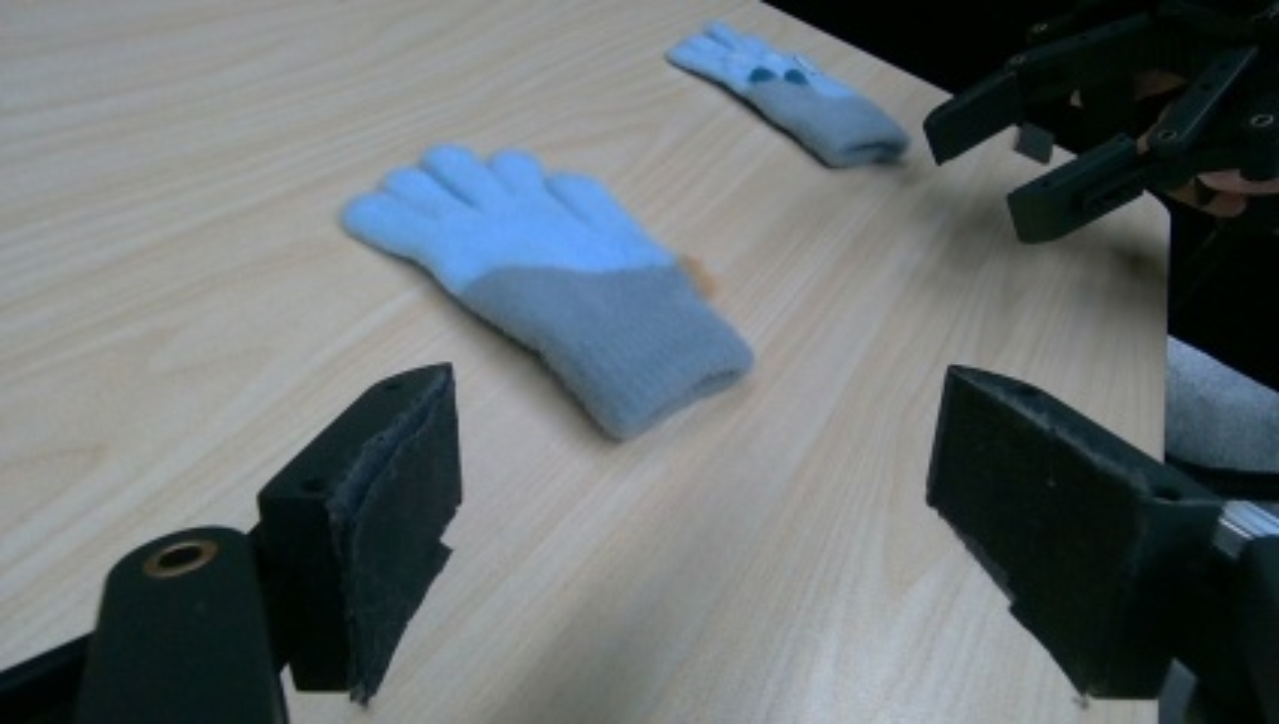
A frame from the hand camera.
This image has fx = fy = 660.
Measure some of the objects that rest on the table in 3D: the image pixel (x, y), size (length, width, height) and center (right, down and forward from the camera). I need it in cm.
blue and gray glove: [556, 263], [13.1, 7.4, 1.9], [-2.5, -3.1, 20.7] cm

